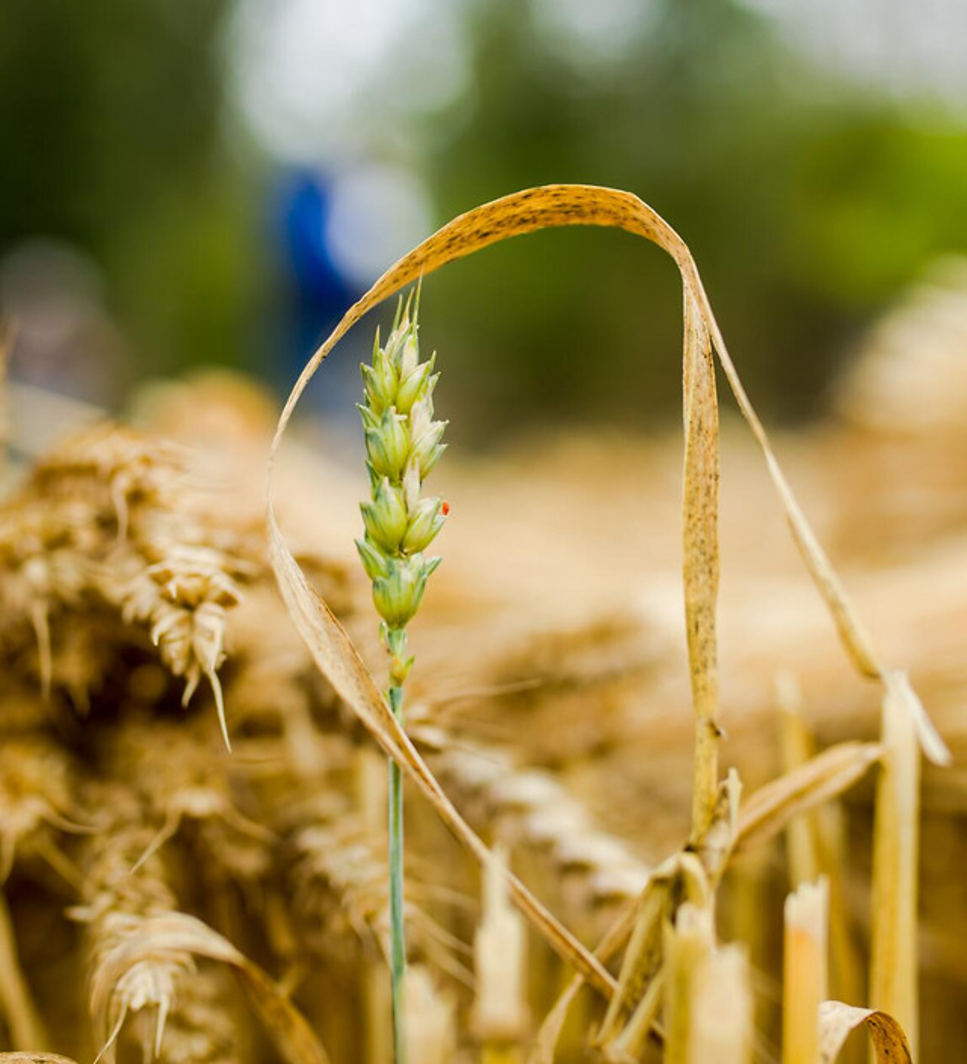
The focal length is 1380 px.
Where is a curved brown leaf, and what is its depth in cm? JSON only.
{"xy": [854, 1019], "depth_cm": 23.2}
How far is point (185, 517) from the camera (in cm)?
26.9
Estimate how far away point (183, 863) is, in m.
0.322
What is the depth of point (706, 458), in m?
0.228
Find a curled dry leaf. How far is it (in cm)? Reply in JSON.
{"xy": [697, 505], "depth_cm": 23.0}
